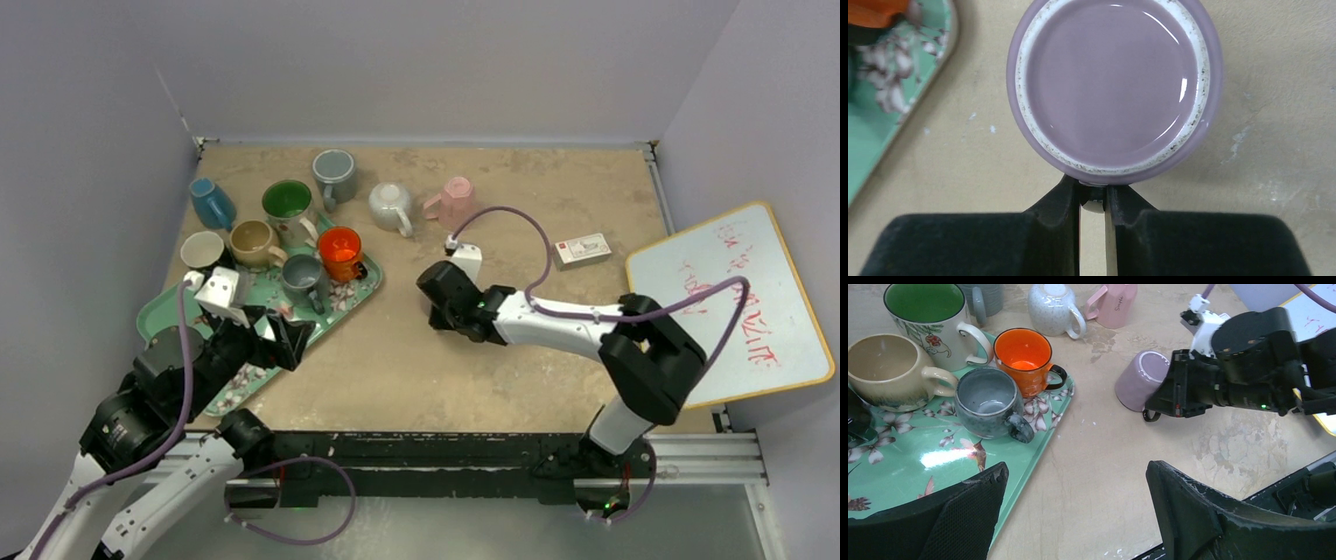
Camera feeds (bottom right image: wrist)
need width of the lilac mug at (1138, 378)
approximately 6.9 cm
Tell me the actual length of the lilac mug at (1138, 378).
approximately 11.5 cm
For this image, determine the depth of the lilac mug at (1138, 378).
approximately 42.8 cm
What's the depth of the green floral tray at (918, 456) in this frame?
approximately 36.2 cm
